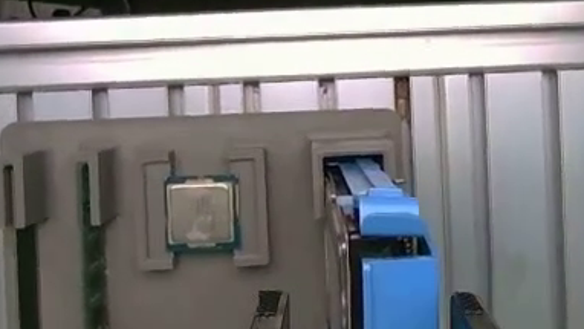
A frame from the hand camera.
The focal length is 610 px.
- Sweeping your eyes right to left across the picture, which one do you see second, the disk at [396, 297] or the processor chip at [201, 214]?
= the processor chip
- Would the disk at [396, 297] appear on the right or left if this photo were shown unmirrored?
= right
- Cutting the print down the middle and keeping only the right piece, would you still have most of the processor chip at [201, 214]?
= no
